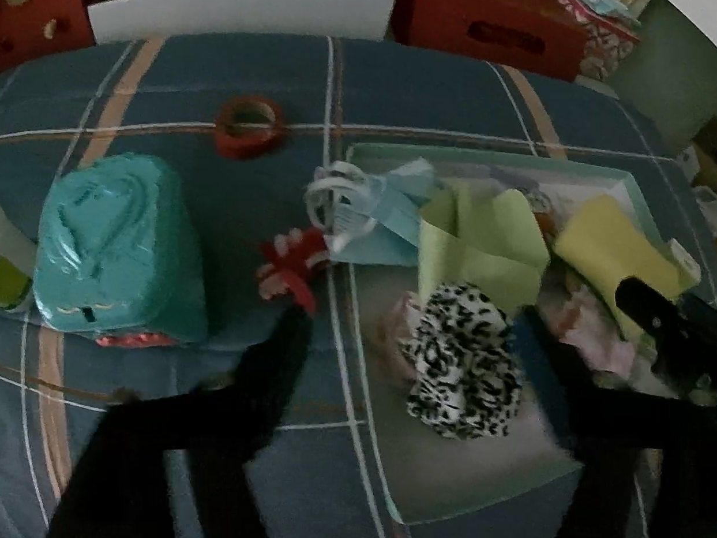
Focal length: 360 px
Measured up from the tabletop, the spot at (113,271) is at 82 mm.
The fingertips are 83 mm off the tabletop.
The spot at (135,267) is 82 mm above the tabletop.
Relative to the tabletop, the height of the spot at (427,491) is 0 mm.
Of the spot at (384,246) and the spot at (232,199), the spot at (232,199) is lower.
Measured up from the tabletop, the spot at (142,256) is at 83 mm.
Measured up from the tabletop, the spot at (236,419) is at 126 mm.
